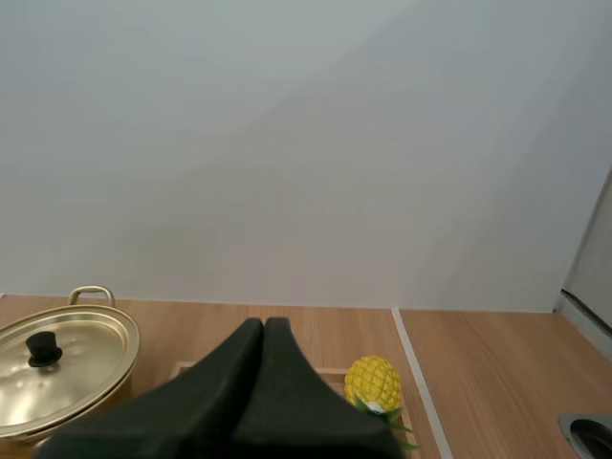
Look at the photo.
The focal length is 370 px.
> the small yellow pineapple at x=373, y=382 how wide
56 mm
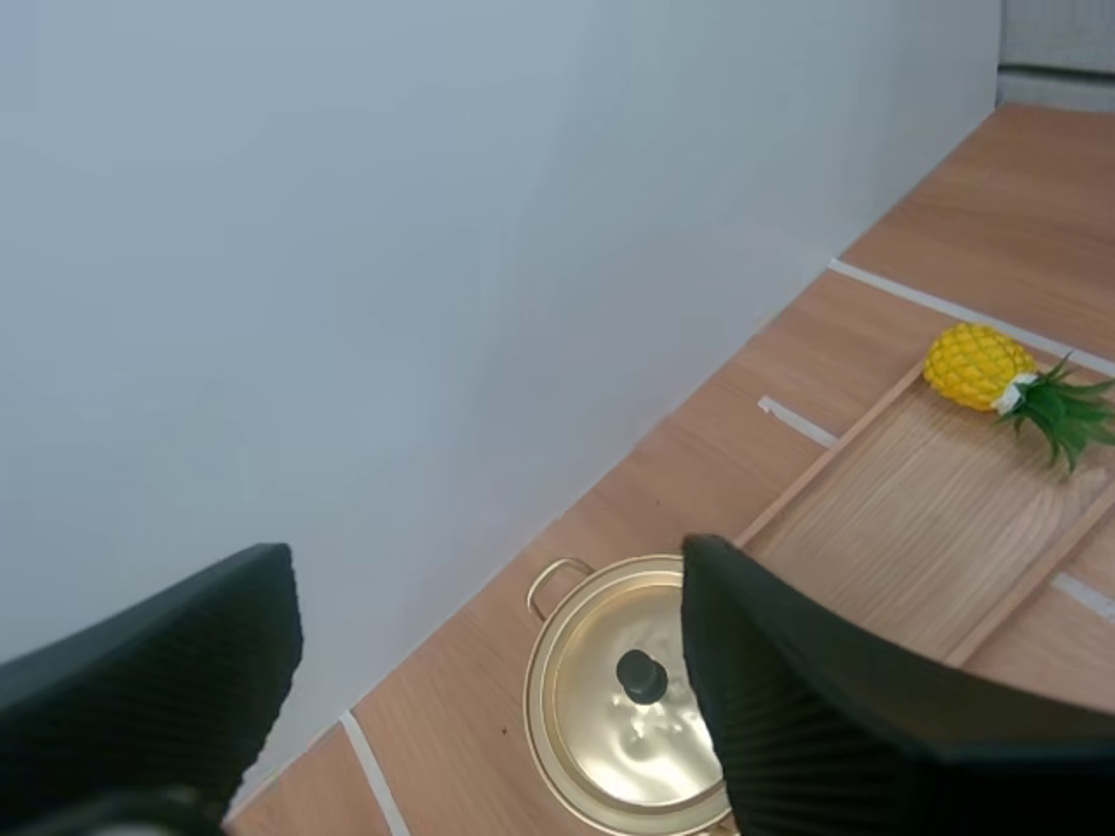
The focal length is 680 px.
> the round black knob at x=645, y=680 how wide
34 mm
